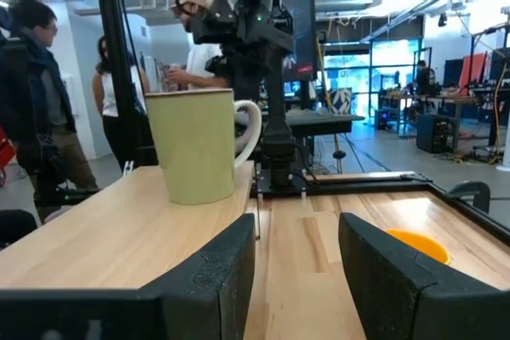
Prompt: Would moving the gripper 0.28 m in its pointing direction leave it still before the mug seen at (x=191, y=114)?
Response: No.

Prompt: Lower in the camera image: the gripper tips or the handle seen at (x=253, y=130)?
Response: The gripper tips.

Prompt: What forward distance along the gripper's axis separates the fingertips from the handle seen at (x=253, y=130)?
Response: About 28.4 cm.

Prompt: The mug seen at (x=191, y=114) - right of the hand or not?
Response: No.

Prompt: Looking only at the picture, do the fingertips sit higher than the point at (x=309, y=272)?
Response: Yes.

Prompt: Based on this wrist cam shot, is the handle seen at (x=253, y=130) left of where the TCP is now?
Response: Yes.

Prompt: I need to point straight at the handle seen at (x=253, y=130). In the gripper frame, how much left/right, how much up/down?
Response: Left: 3.4 cm and down: 3.0 cm.

